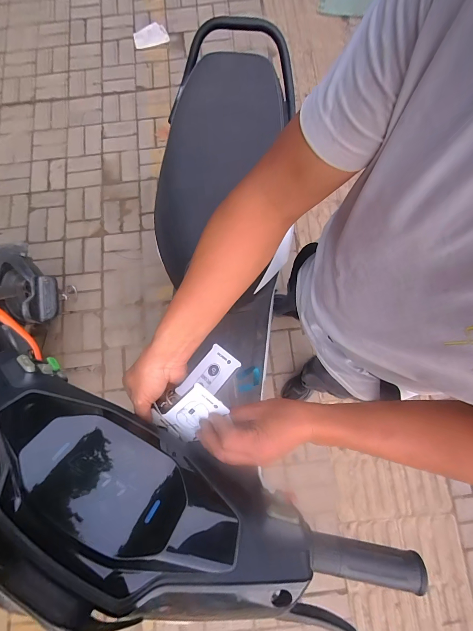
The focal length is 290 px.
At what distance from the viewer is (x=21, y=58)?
1.637 metres

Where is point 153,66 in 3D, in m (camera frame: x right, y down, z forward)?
(-0.470, -1.409, 1.653)

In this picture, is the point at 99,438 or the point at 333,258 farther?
the point at 333,258

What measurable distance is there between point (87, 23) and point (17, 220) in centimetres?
122.3

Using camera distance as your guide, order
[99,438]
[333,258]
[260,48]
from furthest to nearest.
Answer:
[260,48] → [333,258] → [99,438]

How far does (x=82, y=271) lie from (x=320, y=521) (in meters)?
1.586

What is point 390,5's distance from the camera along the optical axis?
0.199m

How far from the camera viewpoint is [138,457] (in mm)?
321

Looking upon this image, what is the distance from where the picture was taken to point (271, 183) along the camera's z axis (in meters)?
0.315

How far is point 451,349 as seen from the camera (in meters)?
0.254

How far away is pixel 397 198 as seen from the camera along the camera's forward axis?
24.6 cm

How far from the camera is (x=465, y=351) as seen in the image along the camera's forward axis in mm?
241

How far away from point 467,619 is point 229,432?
5.279 ft

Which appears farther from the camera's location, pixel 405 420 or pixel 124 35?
pixel 124 35

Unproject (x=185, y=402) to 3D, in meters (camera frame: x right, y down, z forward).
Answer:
(-0.063, 0.106, 0.359)

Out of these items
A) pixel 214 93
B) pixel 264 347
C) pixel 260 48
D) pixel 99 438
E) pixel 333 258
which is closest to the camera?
pixel 99 438

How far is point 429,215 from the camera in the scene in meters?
0.231

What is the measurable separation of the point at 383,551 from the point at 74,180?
189.1 centimetres

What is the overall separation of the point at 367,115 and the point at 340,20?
2140mm

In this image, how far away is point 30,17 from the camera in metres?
1.651

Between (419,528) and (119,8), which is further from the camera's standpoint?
(119,8)

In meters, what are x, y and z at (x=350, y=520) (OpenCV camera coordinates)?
(0.477, 0.858, 1.218)

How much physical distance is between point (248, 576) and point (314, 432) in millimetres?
151
